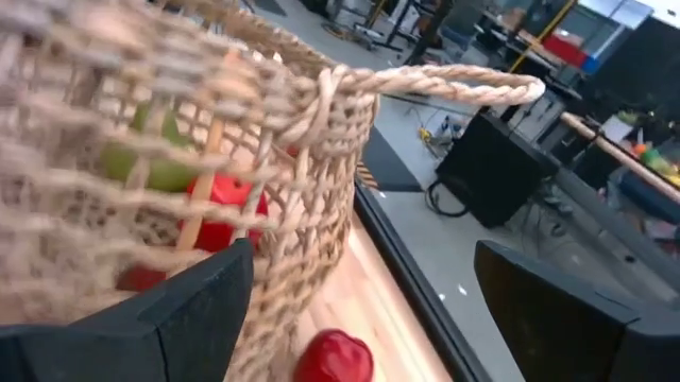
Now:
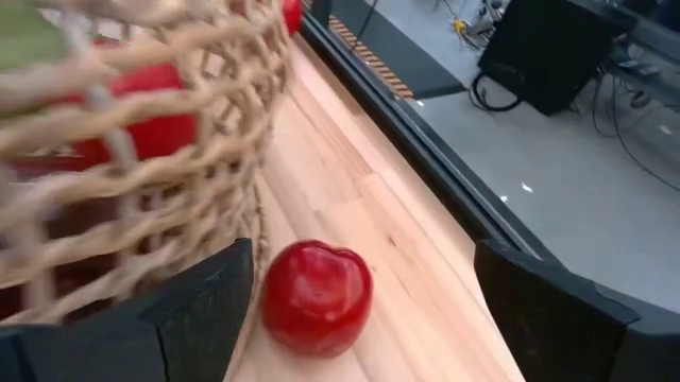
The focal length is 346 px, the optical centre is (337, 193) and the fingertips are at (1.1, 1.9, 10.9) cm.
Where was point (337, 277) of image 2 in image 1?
[354, 356]
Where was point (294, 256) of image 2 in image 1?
[325, 339]
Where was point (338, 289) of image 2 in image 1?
[354, 364]
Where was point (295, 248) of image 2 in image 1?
[325, 334]
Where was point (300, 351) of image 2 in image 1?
out of view
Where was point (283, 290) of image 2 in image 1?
[317, 362]
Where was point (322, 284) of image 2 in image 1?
[344, 360]
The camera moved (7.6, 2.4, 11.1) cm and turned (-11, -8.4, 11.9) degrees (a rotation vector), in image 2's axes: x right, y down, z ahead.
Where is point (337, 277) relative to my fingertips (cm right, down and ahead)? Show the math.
Same point in image 1: (354, 356)
Lens distortion: small
Without the rotation = (354, 356) rotated by (11, 8.4, -11.9) degrees = (428, 272)
Disparity in x = 428 − 337 = 91 px
Pixels from centre = 428 − 337 = 91 px
Depth = (focal length × move right − pixels from centre × move ahead) ÷ disparity = (346 × 7.6 − 91 × 11.1) ÷ 91 = (2629.6 − 1010.1) ÷ 91 = 1619.5 ÷ 91 = 17.8 cm
Right of the camera = (x − centre x) × depth ÷ focal length = (337 − 337) × 17.8 ÷ 346 = 0.0 cm
Down from the camera = (y − centre y) × depth ÷ focal length = (277 − 193) × 17.8 ÷ 346 = 4.3 cm
From the fingertips = (right, down, depth) − fingertips = (0.0, 4.3, 17.8) − (1.1, 1.9, 10.9) = (-1.1, 2.4, 6.9) cm
If I closed now, would that point be between the fingertips? no
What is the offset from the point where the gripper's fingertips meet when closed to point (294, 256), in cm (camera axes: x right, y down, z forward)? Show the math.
Same point in image 1: (325, 339)
Lens distortion: small
Without the rotation = (325, 339) rotated by (11, 8.4, -11.9) degrees = (397, 262)
Disparity in x = 397 − 294 = 103 px
Pixels from centre = 397 − 337 = 60 px
Depth = (focal length × move right − pixels from centre × move ahead) ÷ disparity = (346 × 7.6 − 60 × 11.1) ÷ 103 = (2629.6 − 666) ÷ 103 = 1963.6 ÷ 103 = 19.1 cm
Right of the camera = (x − centre x) × depth ÷ focal length = (294 − 337) × 19.1 ÷ 346 = -2.4 cm
Down from the camera = (y − centre y) × depth ÷ focal length = (256 − 193) × 19.1 ÷ 346 = 3.5 cm
From the fingertips = (right, down, depth) − fingertips = (-2.4, 3.5, 19.1) − (1.1, 1.9, 10.9) = (-3.5, 1.6, 8.2) cm
If I closed now, would that point be between the fingertips? no
